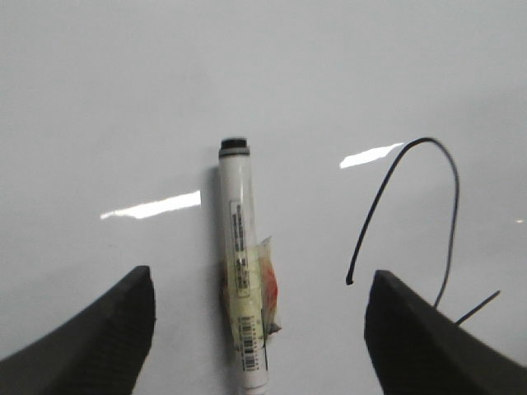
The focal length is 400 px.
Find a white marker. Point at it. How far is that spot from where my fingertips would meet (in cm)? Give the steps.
Where the fingertips would meet: at (262, 296), depth ≈ 11.6 cm
White marker: at (244, 273), depth ≈ 18.5 cm
Forward = object depth − fingertip depth = 18.5 − 11.6 = 6.9 cm
Right of the fingertips ≈ -0.9 cm
Down from the fingertips ≈ 0.9 cm
Straight-line distance = √(forward² + right² + down²) = √(6.9² + (-0.9)² + 0.9²) = 7.0 cm
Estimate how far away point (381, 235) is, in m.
0.25
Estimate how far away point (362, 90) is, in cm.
25.5
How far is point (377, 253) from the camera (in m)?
0.25
